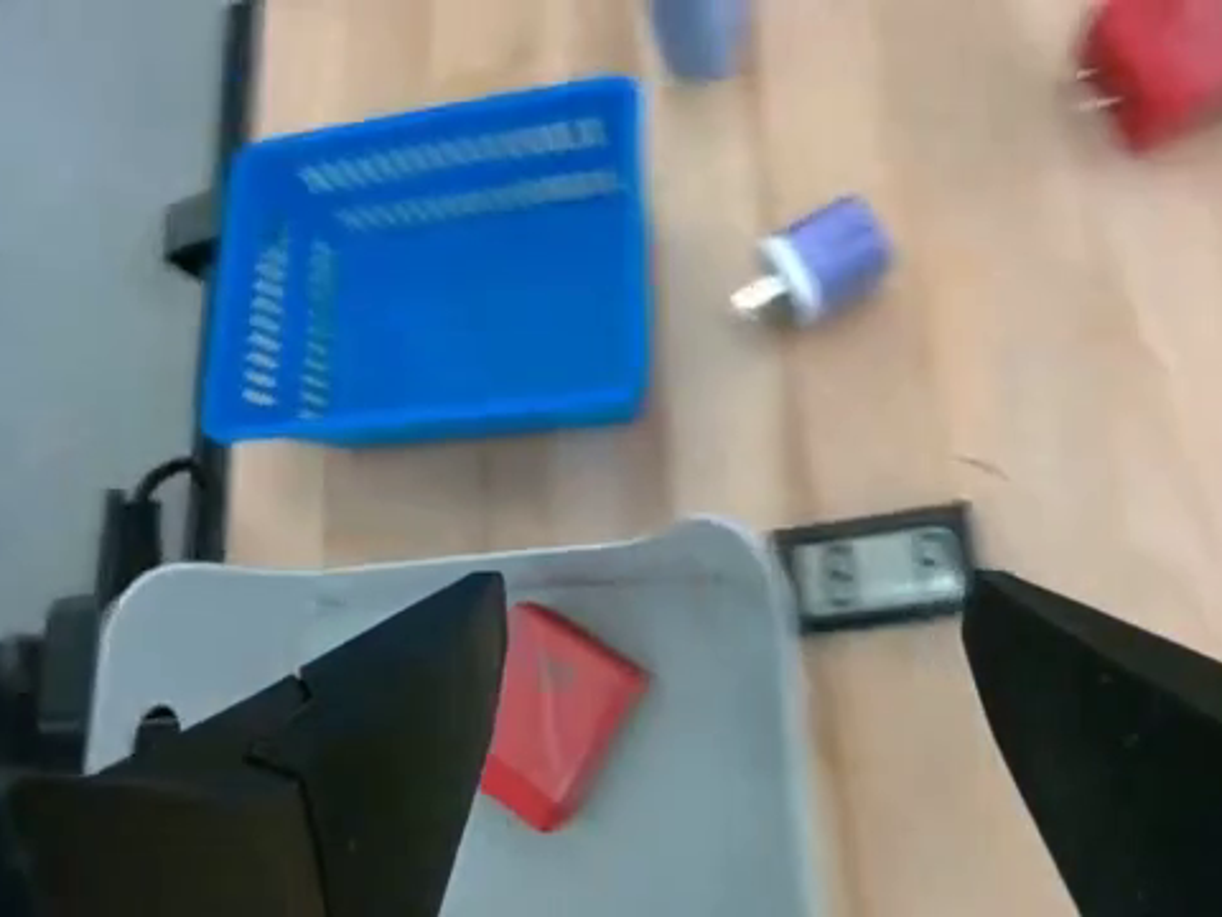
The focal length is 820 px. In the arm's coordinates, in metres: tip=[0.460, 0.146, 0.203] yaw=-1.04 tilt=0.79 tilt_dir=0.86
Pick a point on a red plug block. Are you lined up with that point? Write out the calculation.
Red plug block: pixel (1185, 59)
Spot straight below the gripper: (849, 707)
Offset right in the image ≈ 0.122 m
Offset up in the image ≈ 0.188 m
Image right, in the arm's axes = (cos(yaw), sin(yaw)) = (cos(-1.04), sin(-1.04)) = (0.506, -0.862)
Image up, in the arm's axes = (-sin(yaw), cos(yaw)) = (0.862, 0.506)
Move = offset right * image right + offset up * image up = 0.122 * (0.506, -0.862) + 0.188 * (0.862, 0.506) = (0.224, -0.010) m
Goal = tip + move = (0.460, 0.146) + (0.224, -0.010) = (0.684, 0.136) m
Distance to move = sqrt(0.224^2 + (-0.010)^2) = 0.224 m
Lined up (within 0.02 m)? 0.224 >= 0.02, so no
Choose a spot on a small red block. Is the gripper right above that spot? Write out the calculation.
Small red block: pixel (574, 686)
Spot straight below the gripper: (849, 707)
Offset right in the image ≈ -0.079 m
Offset up in the image ≈ 0.004 m
Image right, in the arm's axes = (cos(yaw), sin(yaw)) = (cos(-1.04), sin(-1.04)) = (0.506, -0.862)
Image up, in the arm's axes = (-sin(yaw), cos(yaw)) = (0.862, 0.506)
Move = offset right * image right + offset up * image up = -0.079 * (0.506, -0.862) + 0.004 * (0.862, 0.506) = (-0.037, 0.070) m
Goal = tip + move = (0.460, 0.146) + (-0.037, 0.070) = (0.423, 0.216) m
Distance to move = sqrt((-0.037)^2 + 0.070^2) = 0.079 m
Lined up (within 0.02 m)? 0.079 >= 0.02, so no
